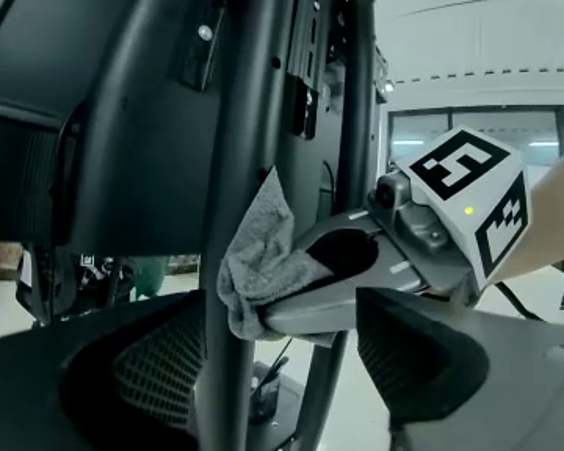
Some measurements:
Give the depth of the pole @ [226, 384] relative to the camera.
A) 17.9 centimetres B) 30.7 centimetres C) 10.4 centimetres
A) 17.9 centimetres
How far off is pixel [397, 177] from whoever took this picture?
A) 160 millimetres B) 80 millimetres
A) 160 millimetres
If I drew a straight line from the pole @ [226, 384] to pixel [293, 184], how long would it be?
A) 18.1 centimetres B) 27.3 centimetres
B) 27.3 centimetres
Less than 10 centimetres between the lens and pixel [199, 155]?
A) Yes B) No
B) No
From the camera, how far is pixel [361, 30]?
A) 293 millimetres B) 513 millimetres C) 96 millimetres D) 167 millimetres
A) 293 millimetres
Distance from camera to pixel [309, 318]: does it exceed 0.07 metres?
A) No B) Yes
B) Yes
